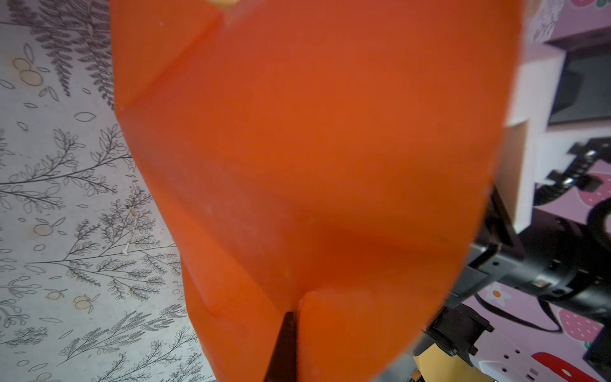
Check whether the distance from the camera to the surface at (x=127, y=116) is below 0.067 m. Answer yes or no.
No.
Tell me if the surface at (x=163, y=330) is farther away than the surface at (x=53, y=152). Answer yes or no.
Yes.
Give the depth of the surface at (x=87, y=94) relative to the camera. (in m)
0.139
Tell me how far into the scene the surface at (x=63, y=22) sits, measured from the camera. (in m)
0.124
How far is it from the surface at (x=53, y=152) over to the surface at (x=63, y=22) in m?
0.074
